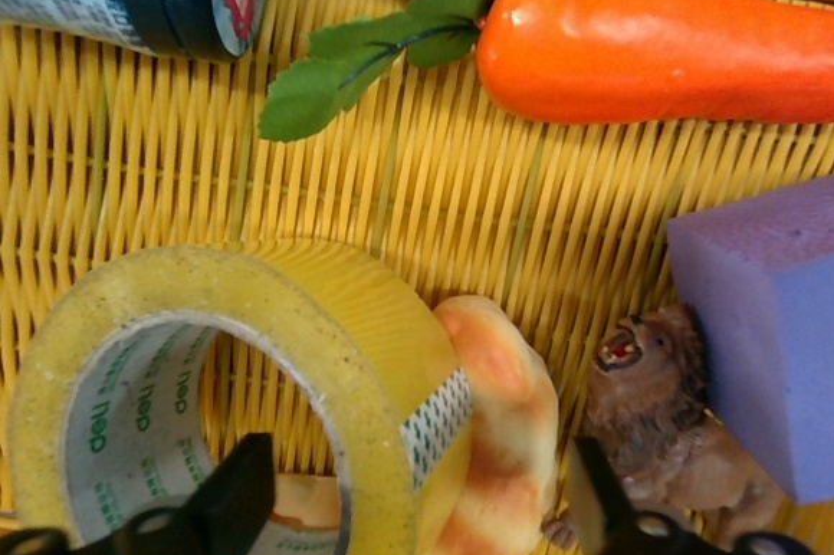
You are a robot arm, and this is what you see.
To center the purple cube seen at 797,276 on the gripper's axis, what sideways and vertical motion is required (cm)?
8.4 right, then 5.9 up
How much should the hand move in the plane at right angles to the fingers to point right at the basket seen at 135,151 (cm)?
9.0 left, then 8.9 up
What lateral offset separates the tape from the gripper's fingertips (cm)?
8.6 left
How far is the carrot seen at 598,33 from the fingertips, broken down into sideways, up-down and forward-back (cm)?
4.2 right, then 11.4 up, then 2.1 back
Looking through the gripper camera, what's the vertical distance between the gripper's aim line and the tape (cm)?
0.9 up
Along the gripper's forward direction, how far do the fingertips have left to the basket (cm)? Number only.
1.7
